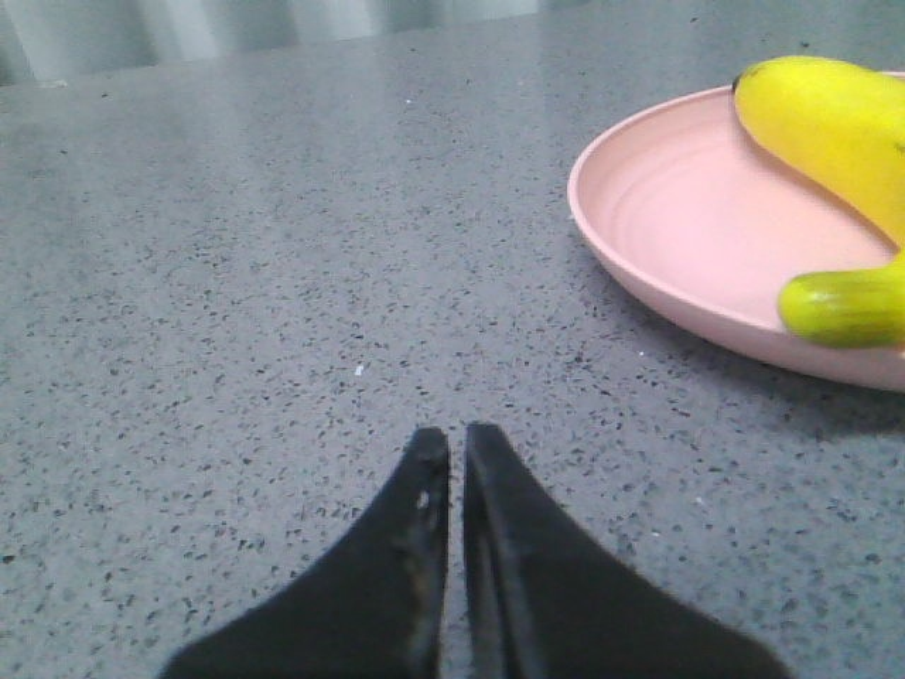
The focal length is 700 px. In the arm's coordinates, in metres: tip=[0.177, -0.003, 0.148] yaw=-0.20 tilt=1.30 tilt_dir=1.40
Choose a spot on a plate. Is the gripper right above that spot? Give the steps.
Plate: at (679, 228)
Going straight down, the gripper lands at: (466, 649)
Offset right in the picture: about 0.084 m
Offset up in the picture: about 0.156 m
Picture right, in the arm's axes = (cos(yaw), sin(yaw)) = (cos(-0.20), sin(-0.20)) = (0.980, -0.199)
Picture up, in the arm's axes = (-sin(yaw), cos(yaw)) = (0.199, 0.980)
Move = offset right * picture right + offset up * picture up = 0.084 * (0.980, -0.199) + 0.156 * (0.199, 0.980) = (0.113, 0.136) m
Target = tip + move = (0.177, -0.003) + (0.113, 0.136) = (0.290, 0.133) m
Length of the move = sqrt(0.113^2 + 0.136^2) = 0.177 m
Lined up (within 0.02 m)? 0.177 >= 0.02, so no
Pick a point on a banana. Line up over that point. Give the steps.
Banana: at (835, 128)
Going straight down, the gripper lands at: (466, 649)
Offset right in the picture: about 0.129 m
Offset up in the picture: about 0.153 m
Picture right, in the arm's axes = (cos(yaw), sin(yaw)) = (cos(-0.20), sin(-0.20)) = (0.980, -0.199)
Picture up, in the arm's axes = (-sin(yaw), cos(yaw)) = (0.199, 0.980)
Move = offset right * picture right + offset up * picture up = 0.129 * (0.980, -0.199) + 0.153 * (0.199, 0.980) = (0.157, 0.124) m
Target = tip + move = (0.177, -0.003) + (0.157, 0.124) = (0.334, 0.121) m
Length of the move = sqrt(0.157^2 + 0.124^2) = 0.200 m
Already lined up (within 0.02 m)? 0.200 >= 0.02, so no
